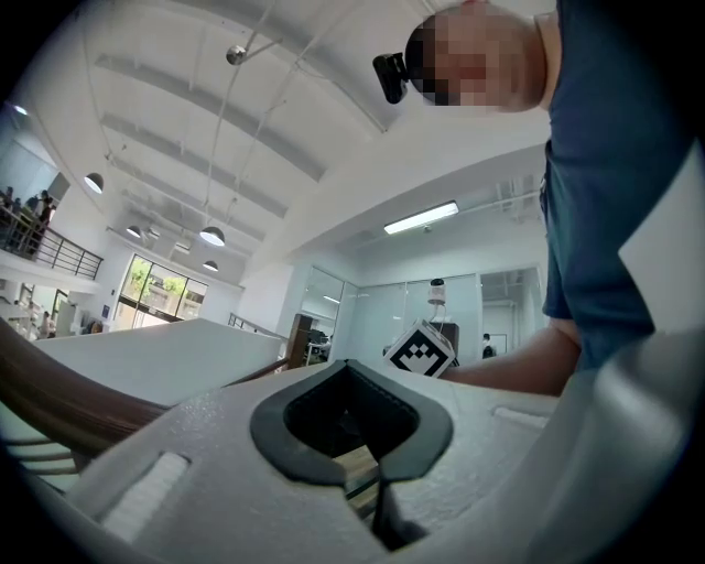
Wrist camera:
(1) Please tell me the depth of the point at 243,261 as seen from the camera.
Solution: 6.09 m.
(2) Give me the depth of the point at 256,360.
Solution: 1.39 m.
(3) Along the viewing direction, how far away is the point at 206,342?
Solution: 1.13 m.
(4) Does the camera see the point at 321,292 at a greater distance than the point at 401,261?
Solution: Yes.
